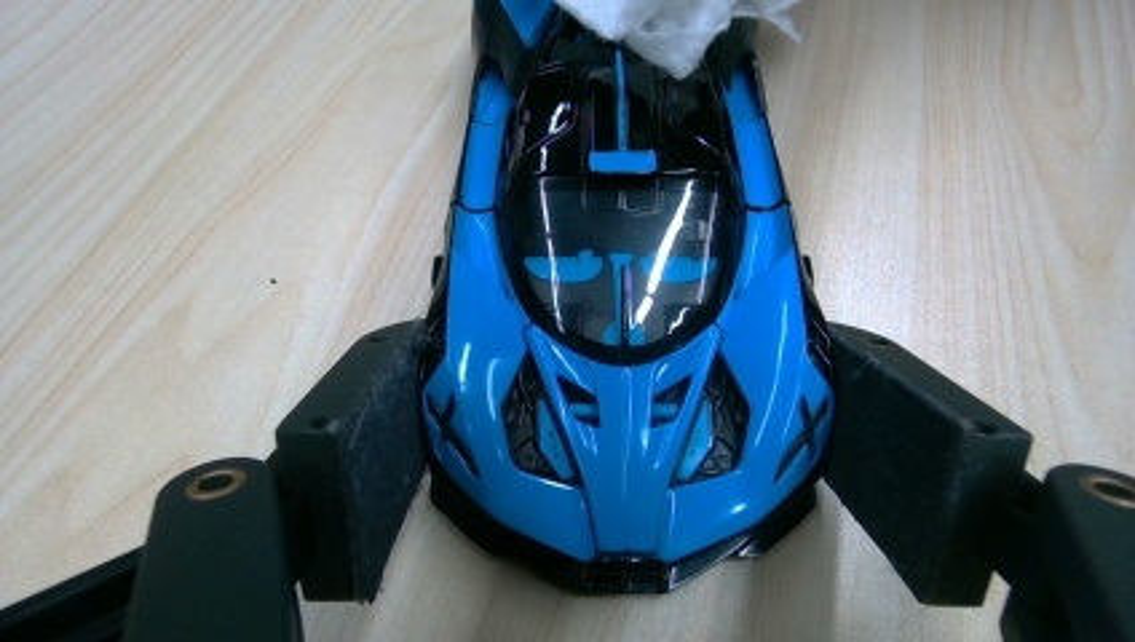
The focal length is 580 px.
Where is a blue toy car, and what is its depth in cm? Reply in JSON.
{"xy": [627, 354], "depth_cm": 8.2}
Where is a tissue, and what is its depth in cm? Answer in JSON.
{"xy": [667, 28], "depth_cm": 9.7}
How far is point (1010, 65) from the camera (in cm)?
15.7
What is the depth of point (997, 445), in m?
0.06
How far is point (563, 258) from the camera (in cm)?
9.0
